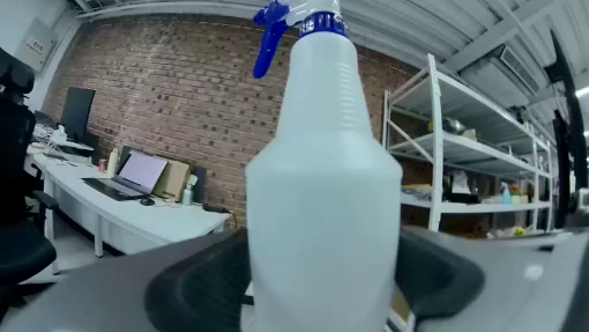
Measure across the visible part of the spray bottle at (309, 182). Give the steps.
Real span ≈ 6.1 cm
Edges: (247, 182), (400, 182)
Span in the image = 400 − 247 = 153 px
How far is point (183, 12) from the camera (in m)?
1.371
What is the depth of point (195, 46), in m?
1.337
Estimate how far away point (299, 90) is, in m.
0.077
